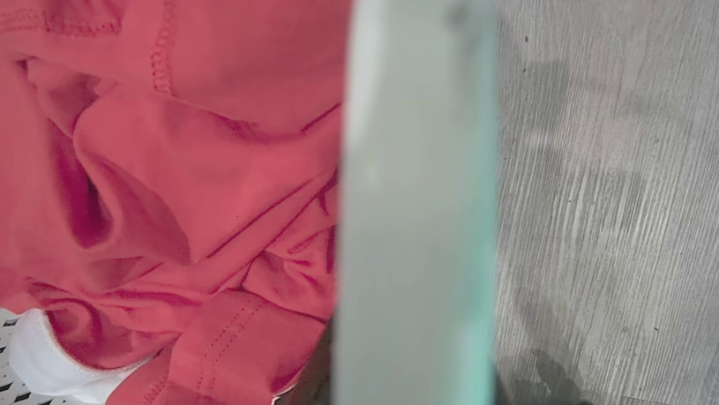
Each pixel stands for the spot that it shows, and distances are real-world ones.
(1) dist point <614, 336> to point <612, 25>? Answer in a sentence.
Solution: Going straight from point <614, 336> to point <612, 25> covers 255 mm.
(2) dist point <537, 168> to point <540, 291>? Answer in a sentence.
Solution: Going straight from point <537, 168> to point <540, 291> covers 110 mm.
(3) dist point <632, 168> to point <617, 125>? Answer in a sentence.
Solution: Going straight from point <632, 168> to point <617, 125> covers 35 mm.
(4) What's the distance to point <537, 168> from the camera position? Answer in a sentence.
Solution: The distance from the camera to point <537, 168> comes out to 353 mm.
(5) Is point <522, 168> more than 160 mm from where the picture was taken?
Solution: yes
(6) What's the depth of point <632, 168> in this frame? Answer in a sentence.
Solution: Point <632, 168> lies at roughly 318 mm from the camera.
(7) Which of point <617, 125> or point <540, 291> is the shorter distance from the camera? Answer in a sentence.
Solution: Between point <617, 125> and point <540, 291>, the one more in the foreground is point <617, 125>.
(8) How far is point <612, 25> from me, looking through this camera? Answer in a sentence.
Solution: Looking through the camera, point <612, 25> is about 297 mm away.
